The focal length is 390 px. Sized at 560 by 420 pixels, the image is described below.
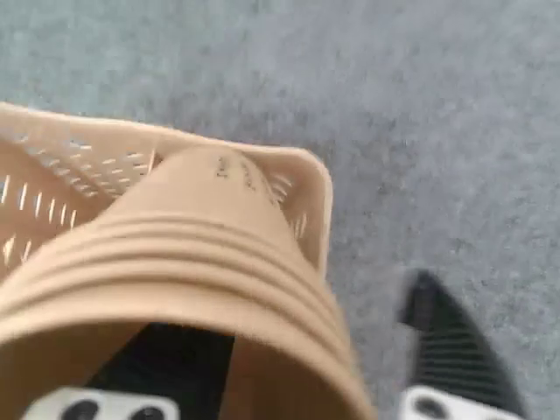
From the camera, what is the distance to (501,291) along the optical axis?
0.330m

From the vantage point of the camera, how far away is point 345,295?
31.0 cm

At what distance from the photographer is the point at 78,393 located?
73 mm

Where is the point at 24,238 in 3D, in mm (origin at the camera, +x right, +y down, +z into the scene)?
(-139, 15, 208)

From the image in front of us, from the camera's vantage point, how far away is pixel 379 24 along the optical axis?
1.207 ft

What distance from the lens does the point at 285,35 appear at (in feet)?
1.148

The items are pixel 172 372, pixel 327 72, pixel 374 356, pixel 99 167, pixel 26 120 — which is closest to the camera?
pixel 172 372

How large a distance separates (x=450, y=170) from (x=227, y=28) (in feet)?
0.753

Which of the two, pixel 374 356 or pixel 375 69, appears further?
pixel 375 69

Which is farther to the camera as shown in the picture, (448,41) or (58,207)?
(448,41)

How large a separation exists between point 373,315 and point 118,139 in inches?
8.93

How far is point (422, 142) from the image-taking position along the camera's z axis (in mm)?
350

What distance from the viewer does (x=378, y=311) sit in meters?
0.311

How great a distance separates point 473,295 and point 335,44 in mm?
247

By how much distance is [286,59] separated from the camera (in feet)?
1.133

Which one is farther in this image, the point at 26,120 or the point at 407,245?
the point at 407,245

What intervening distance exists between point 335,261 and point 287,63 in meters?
0.176

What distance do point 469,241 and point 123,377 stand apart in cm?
31.7

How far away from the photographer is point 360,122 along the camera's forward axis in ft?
1.129

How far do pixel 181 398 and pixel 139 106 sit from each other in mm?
283

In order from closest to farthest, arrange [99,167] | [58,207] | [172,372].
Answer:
[172,372]
[99,167]
[58,207]

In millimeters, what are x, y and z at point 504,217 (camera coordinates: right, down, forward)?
(189, 6, 346)

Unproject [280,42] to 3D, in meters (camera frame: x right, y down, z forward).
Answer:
(-0.007, -0.148, 0.348)
